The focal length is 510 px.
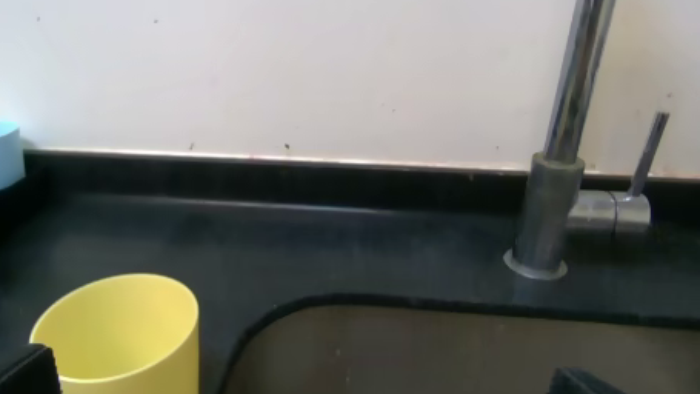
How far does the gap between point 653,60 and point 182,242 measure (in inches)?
17.36

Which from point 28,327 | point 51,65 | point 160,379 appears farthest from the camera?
point 51,65

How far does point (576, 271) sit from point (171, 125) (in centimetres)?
39.4

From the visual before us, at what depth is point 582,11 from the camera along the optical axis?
35.1 cm

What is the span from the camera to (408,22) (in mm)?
446

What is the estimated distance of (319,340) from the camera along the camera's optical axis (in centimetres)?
38.0

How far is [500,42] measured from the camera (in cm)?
45.1

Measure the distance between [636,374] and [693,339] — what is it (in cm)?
4.6

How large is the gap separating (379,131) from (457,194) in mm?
96

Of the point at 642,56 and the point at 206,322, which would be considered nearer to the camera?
the point at 206,322

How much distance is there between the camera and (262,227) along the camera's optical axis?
475mm

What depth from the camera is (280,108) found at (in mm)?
484

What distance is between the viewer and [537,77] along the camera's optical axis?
0.46m

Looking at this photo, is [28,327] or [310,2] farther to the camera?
[310,2]

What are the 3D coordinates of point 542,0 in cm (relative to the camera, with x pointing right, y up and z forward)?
(15.7, 16.2, 43.5)

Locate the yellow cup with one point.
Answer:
(119, 368)

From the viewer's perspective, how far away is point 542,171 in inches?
15.32

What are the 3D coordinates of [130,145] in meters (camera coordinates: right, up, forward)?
(-0.230, 0.054, 0.508)
